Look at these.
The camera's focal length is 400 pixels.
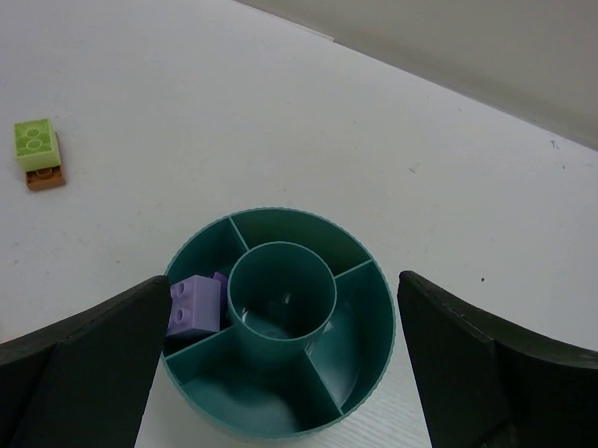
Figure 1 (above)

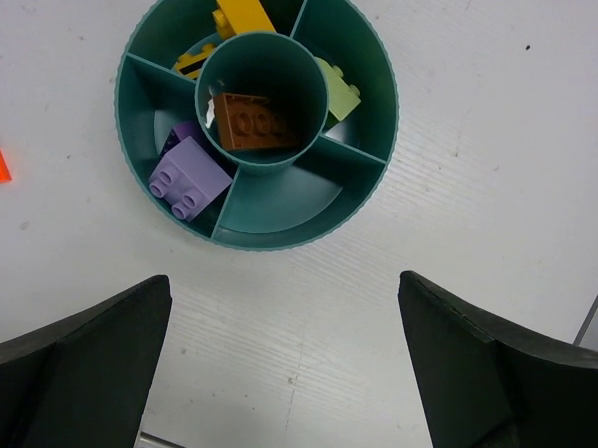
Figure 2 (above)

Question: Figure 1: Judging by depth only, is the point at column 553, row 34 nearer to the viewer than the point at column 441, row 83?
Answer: yes

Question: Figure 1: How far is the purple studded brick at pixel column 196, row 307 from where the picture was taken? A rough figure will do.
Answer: 22 cm

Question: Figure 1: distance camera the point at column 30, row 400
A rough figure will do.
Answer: 7 cm

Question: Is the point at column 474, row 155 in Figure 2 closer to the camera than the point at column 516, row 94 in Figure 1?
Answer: yes

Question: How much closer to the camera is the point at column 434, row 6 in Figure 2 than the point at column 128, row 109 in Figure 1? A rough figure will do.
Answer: 14 cm

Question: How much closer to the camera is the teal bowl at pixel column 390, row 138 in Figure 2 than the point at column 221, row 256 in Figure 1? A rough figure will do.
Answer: 8 cm

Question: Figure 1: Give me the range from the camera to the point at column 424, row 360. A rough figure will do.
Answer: 12 cm

